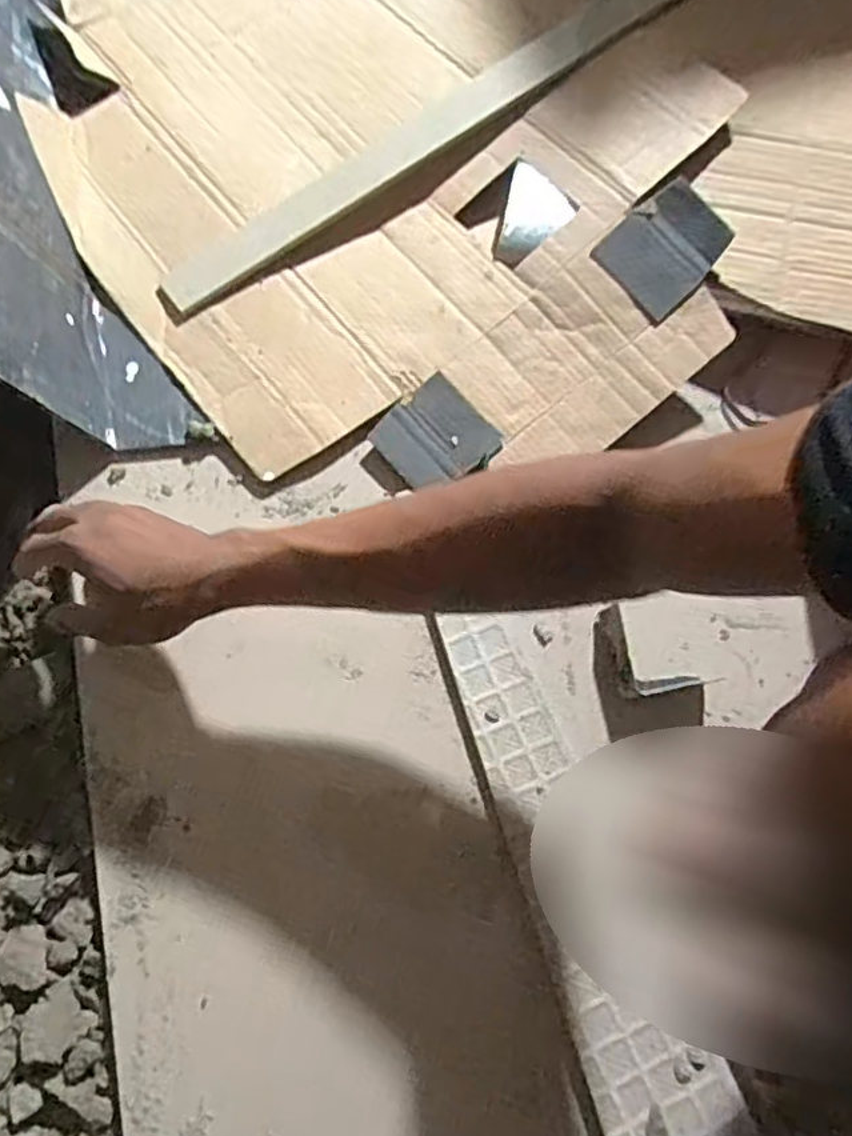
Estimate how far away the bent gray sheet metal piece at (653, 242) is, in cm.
62.7
